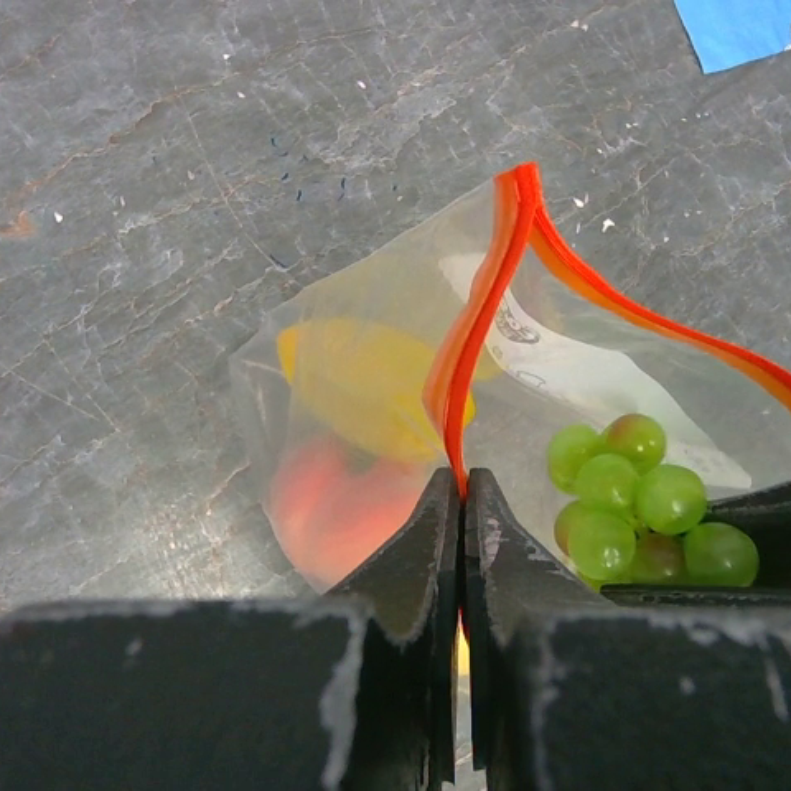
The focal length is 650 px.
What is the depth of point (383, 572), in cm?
8.7
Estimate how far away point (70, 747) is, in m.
0.029
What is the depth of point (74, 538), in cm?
33.5
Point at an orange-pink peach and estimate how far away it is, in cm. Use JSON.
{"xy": [328, 495], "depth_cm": 37.0}
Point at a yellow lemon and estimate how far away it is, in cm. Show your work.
Location: (356, 383)
Edge pixels: (352, 319), (363, 448)
Apparent size = √((363 − 352)² + (448 − 319)²) = 129 px
Real size ≈ 7.7 cm
Depth = focal length × real size / apparent size = 650 × 7.7 / 129 = 38.8 cm
